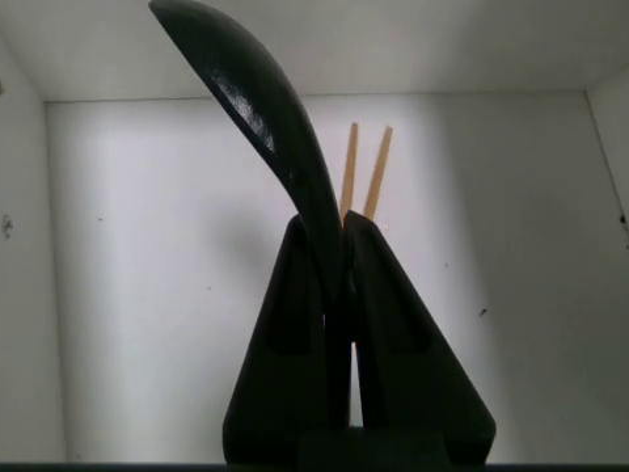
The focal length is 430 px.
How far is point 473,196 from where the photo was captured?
0.926 ft

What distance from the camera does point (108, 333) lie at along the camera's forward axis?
0.237m

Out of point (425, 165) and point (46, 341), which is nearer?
point (46, 341)

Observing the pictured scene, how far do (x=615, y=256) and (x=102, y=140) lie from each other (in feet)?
1.107

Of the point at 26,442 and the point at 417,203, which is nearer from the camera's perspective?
the point at 26,442

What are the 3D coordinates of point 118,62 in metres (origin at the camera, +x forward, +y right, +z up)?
(0.228, -0.106, 0.094)

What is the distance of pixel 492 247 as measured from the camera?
0.912 ft

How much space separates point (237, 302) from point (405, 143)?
0.148 metres

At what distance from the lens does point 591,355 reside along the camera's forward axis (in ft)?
0.901

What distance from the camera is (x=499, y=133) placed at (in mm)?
292

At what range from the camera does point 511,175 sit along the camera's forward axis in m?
0.288

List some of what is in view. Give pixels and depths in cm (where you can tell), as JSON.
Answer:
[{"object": "chopsticks", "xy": [379, 171], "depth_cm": 27.8}, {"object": "open drawer", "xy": [148, 302], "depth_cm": 24.2}, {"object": "dark spoon", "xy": [260, 112]}]

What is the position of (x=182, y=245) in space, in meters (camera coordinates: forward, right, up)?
(0.249, -0.077, -0.006)

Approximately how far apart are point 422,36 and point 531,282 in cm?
16.7

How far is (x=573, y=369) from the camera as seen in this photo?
272 millimetres

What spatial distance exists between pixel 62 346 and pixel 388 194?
0.695 ft

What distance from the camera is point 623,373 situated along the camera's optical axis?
27.5 centimetres
